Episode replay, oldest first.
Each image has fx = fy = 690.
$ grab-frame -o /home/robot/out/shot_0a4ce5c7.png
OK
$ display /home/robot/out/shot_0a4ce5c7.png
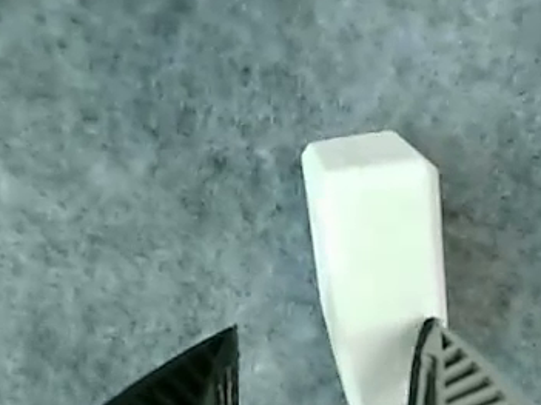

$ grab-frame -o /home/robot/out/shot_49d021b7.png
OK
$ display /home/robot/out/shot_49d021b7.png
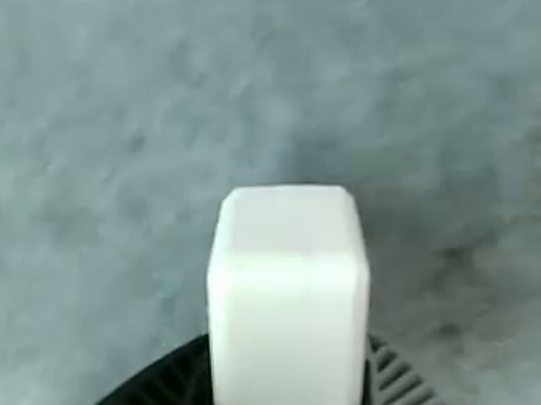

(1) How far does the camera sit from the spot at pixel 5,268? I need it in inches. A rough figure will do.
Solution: Maybe 5 inches.
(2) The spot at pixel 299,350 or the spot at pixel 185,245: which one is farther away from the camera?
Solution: The spot at pixel 185,245 is deeper.
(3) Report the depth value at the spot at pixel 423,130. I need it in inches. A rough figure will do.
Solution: Around 4 inches.
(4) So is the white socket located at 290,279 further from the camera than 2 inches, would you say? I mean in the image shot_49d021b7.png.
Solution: yes
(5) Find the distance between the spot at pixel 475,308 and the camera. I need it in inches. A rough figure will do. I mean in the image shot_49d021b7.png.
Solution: Looks like 5 inches.
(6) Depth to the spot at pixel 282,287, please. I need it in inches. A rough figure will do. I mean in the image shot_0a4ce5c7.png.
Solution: About 6 inches.
